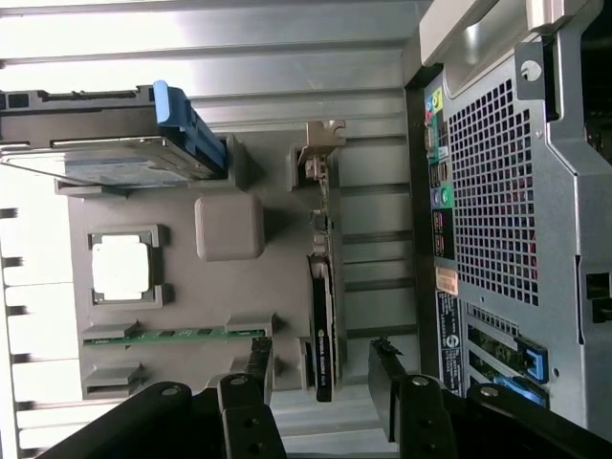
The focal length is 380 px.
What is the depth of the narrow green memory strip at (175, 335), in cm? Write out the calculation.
Physical size: about 13.5 cm
Edge pixels: (84, 340), (264, 331)
Size in pixels = sqrt((264 - 84)^2 + (340 - 331)^2) = 180 px
Depth = focal length * physical size / size in pixels = 380 * 13.5 / 180 = 28.5 cm
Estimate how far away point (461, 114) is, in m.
0.235
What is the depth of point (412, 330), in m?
0.315
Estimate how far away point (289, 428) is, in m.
0.314
